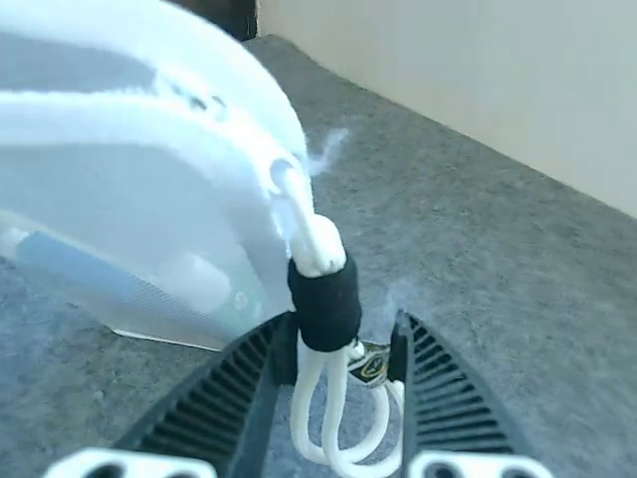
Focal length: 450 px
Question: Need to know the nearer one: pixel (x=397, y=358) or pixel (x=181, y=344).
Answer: pixel (x=397, y=358)

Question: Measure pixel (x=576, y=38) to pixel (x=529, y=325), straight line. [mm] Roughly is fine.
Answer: 227

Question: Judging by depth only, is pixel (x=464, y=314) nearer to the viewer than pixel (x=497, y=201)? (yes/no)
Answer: Yes

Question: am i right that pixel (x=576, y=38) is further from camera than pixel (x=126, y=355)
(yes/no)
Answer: Yes

